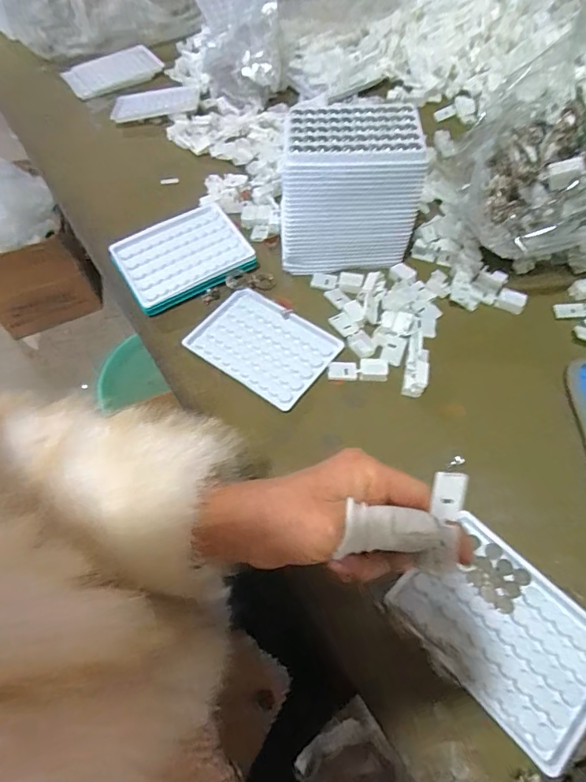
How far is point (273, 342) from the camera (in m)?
0.442
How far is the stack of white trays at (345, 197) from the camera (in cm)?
46.2
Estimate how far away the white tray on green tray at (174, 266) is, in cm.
49.5
